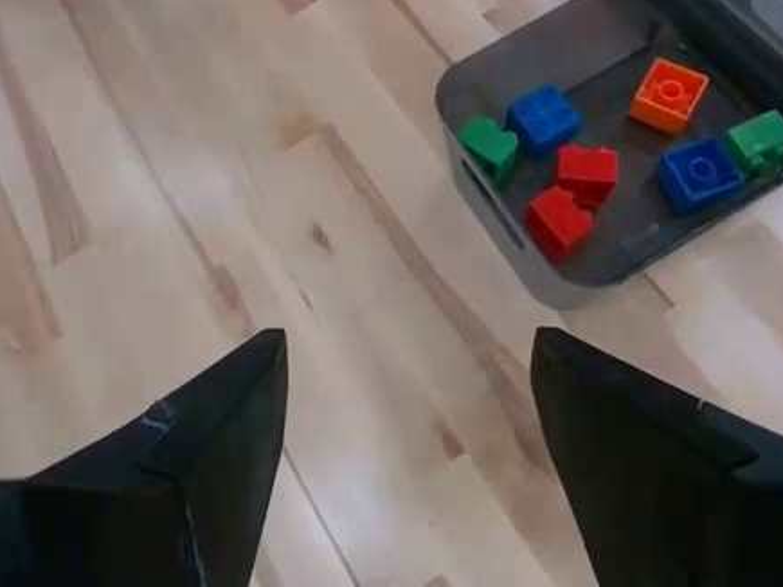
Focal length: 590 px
**Question:** To put the orange bar-shaped block located at column 672, row 89 dead centre, is aiming the camera a bit more to the left the correct fix?
**Answer:** no

**Question:** If you scatter-plot the objects' pixel coordinates on matplotlib's default y-up axes without inverting them, which of the blue block located at column 701, row 179 or the orange bar-shaped block located at column 672, row 89 is plotted lower?
**Answer:** the orange bar-shaped block

**Question:** If the gripper and the orange bar-shaped block located at column 672, row 89 were listed in the camera's left-to-right order, would the orange bar-shaped block located at column 672, row 89 come first?
**Answer:** no

**Question:** With x increasing rightward, is the step dx from the image centre to the blue block located at column 701, row 179 positive?
**Answer:** yes

**Question:** Which half of the picture (left or right) would you mask so that the blue block located at column 701, row 179 stays visible?
**Answer:** left

